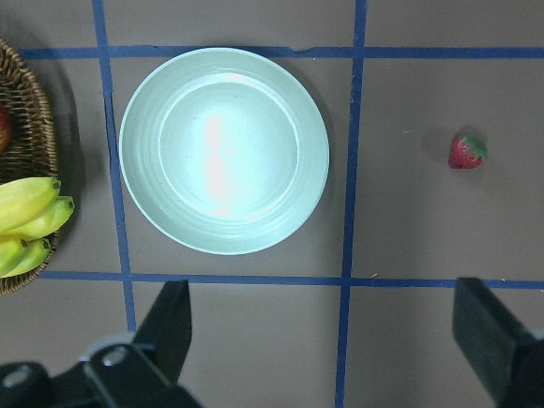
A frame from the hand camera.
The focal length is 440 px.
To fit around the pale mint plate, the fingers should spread 7.7 in.
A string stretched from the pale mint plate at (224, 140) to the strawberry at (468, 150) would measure 8.9 in.
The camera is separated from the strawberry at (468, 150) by 15.6 in.
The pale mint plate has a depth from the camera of 16.7 in.
